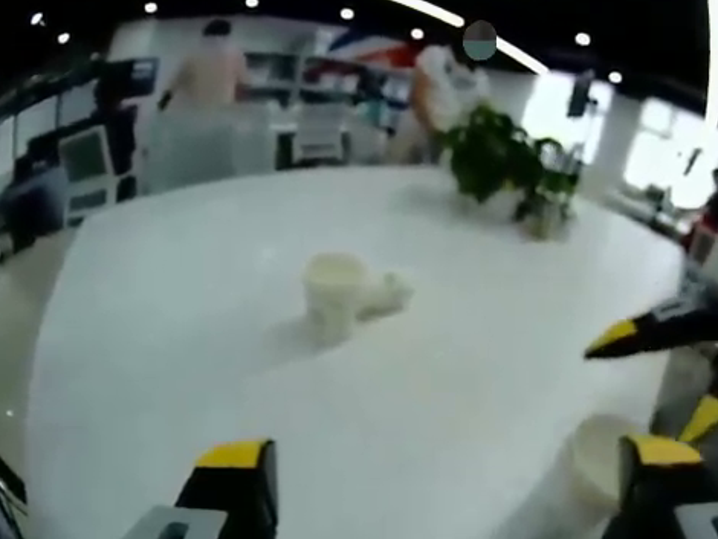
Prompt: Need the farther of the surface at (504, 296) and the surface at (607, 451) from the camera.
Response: The surface at (504, 296)

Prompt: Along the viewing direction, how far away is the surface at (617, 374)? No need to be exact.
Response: 33 centimeters

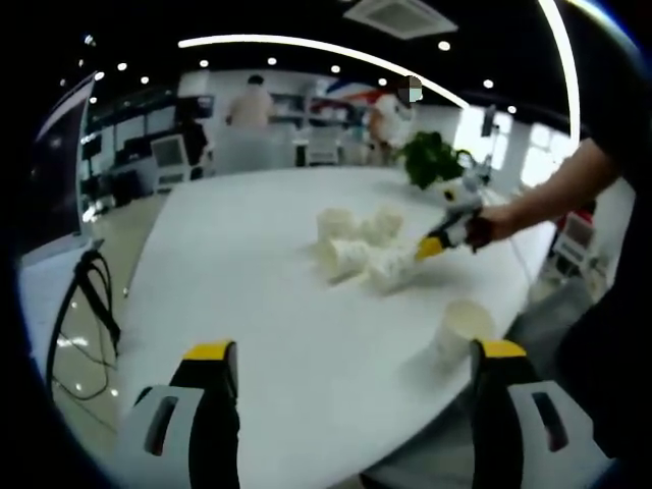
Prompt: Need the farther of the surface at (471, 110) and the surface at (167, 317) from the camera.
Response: The surface at (471, 110)

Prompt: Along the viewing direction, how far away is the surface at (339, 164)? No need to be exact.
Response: 291 centimeters

